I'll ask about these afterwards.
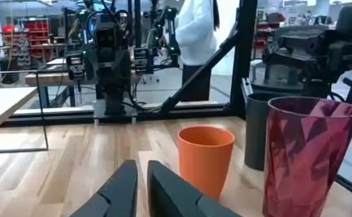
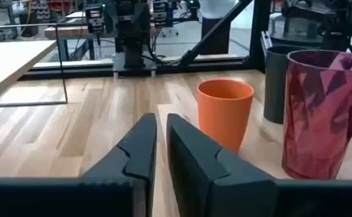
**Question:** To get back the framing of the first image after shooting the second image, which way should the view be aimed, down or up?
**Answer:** up

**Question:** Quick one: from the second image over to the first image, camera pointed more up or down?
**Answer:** up

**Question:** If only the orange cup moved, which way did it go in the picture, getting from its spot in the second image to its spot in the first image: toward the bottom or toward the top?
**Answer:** toward the bottom

